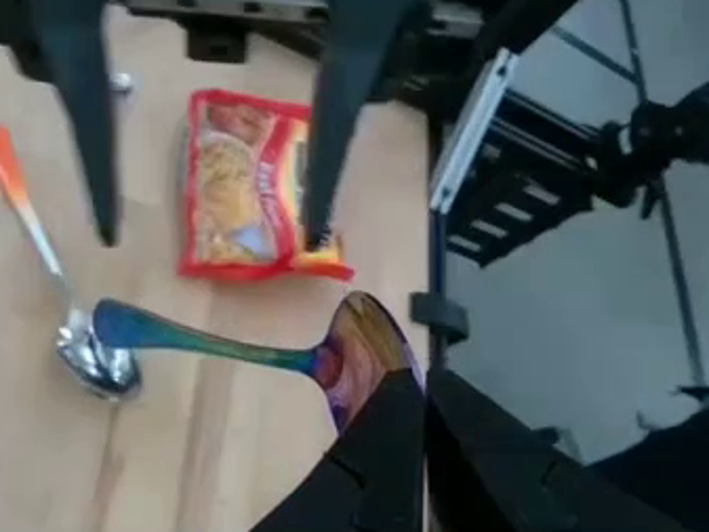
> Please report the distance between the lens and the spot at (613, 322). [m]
Close to 2.101 m.
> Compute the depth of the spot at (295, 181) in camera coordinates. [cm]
Somewhere near 48.3 cm.
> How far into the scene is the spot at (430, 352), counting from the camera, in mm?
I'd say 547 mm.
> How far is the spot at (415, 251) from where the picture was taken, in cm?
The spot at (415, 251) sits about 58.4 cm away.
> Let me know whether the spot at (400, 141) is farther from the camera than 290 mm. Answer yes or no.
Yes.
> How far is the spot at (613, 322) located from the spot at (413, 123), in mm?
Somewhere around 1657 mm.
